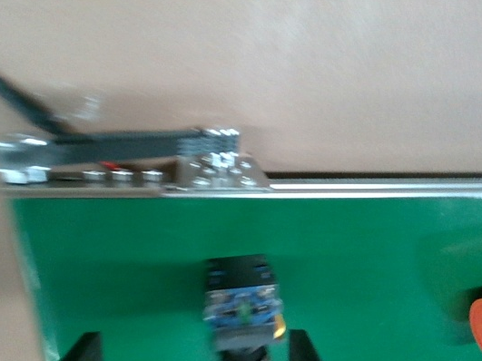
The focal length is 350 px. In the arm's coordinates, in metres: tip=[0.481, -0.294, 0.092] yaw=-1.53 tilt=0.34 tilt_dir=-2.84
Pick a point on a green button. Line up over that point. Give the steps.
Green button: pixel (239, 305)
Where the gripper would land: (194, 292)
Gap right in the picture ≈ 0.022 m
Gap up in the picture ≈ 0.006 m (as if seen from straight overhead; perspective puts the point's pixel below the landing spot)
Picture right, in the arm's axes = (cos(yaw), sin(yaw)) = (cos(-1.53), sin(-1.53)) = (0.041, -0.999)
Picture up, in the arm's axes = (-sin(yaw), cos(yaw)) = (0.999, 0.041)
Move = gap right × picture right + gap up × picture up = 0.022 × (0.041, -0.999) + 0.006 × (0.999, 0.041) = (0.007, -0.022) m
Target = tip + move = (0.481, -0.294) + (0.007, -0.022) = (0.488, -0.316) m
Length of the move = √(0.007² + (-0.022)²) = 0.023 m
Lined up already (within 0.02 m)? 0.023 ≥ 0.02, so no
